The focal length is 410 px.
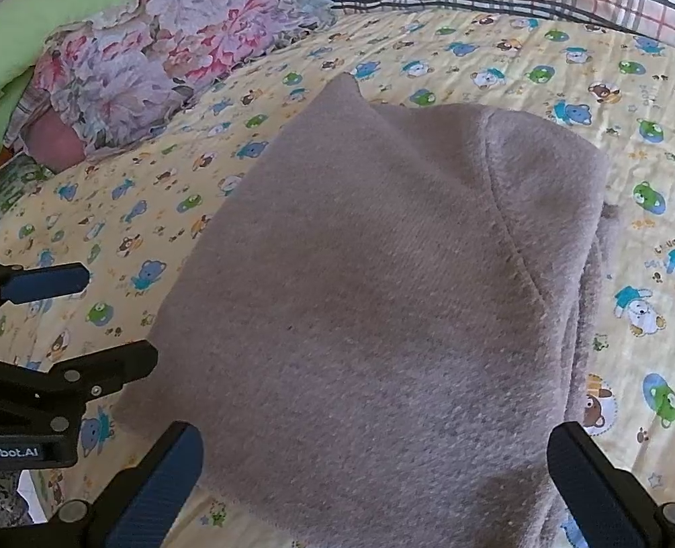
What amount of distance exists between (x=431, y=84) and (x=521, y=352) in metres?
0.304

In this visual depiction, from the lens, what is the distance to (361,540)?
5.28 inches

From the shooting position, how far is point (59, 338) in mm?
299

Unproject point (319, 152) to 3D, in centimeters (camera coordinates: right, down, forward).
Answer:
(-1.2, -7.6, 25.1)

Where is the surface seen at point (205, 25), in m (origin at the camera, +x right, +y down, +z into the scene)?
(-0.197, -0.363, 0.504)

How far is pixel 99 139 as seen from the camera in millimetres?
526

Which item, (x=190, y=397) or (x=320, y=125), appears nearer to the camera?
(x=190, y=397)

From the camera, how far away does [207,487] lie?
16.4cm

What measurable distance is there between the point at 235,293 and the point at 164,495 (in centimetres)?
12.6

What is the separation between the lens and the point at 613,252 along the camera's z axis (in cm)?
21.4

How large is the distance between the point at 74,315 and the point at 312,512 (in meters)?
0.284

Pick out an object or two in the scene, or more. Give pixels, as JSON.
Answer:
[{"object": "green cover", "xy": [42, 9]}]

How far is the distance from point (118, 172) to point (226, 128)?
0.158m

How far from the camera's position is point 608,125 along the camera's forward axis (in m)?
0.263

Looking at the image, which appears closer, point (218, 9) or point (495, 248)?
point (495, 248)

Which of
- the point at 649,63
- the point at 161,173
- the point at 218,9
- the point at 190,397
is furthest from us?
the point at 218,9

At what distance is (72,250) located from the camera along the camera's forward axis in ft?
1.258

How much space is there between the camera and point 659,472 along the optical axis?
0.448 feet
